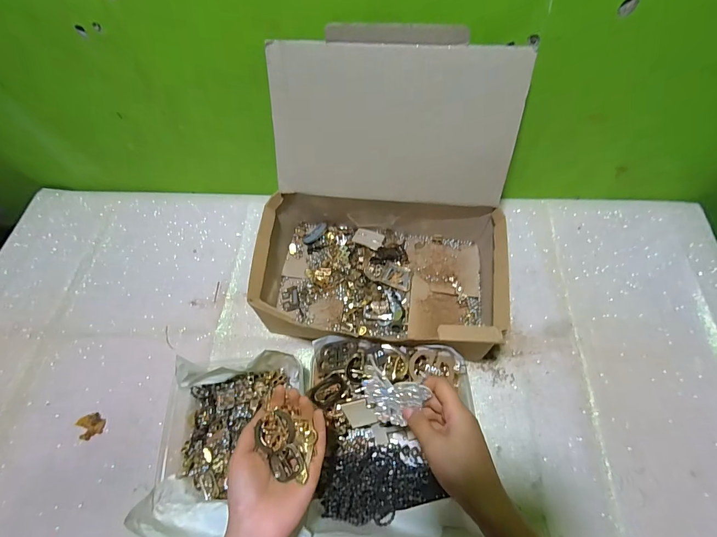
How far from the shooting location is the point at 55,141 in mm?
587

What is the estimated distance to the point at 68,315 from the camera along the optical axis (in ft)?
1.845

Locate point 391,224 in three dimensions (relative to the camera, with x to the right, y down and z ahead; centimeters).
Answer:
(5.3, -7.2, 58.0)

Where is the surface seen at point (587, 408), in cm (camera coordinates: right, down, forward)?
(30.0, 18.3, 46.6)

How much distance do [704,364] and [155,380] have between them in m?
0.751

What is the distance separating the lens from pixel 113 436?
47.6 cm

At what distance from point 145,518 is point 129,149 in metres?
0.532

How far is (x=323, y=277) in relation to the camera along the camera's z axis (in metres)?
0.559

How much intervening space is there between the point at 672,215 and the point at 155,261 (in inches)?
33.56

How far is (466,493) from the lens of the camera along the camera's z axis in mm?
297

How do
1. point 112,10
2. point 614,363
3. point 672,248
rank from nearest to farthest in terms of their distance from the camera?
point 112,10 → point 614,363 → point 672,248

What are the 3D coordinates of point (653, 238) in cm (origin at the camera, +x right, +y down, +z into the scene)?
(47.3, -4.9, 57.1)

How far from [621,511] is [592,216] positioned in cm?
41.9

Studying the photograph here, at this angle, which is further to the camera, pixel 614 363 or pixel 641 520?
pixel 614 363

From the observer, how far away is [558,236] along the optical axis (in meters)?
0.588

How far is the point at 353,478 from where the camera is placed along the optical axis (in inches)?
16.04

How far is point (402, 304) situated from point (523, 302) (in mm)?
185

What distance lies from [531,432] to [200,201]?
2.145 feet

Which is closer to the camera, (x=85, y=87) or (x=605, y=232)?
(x=85, y=87)

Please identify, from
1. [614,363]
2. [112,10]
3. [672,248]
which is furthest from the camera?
[672,248]

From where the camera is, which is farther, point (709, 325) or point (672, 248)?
point (672, 248)

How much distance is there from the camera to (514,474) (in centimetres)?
43.6

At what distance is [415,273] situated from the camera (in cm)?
55.8
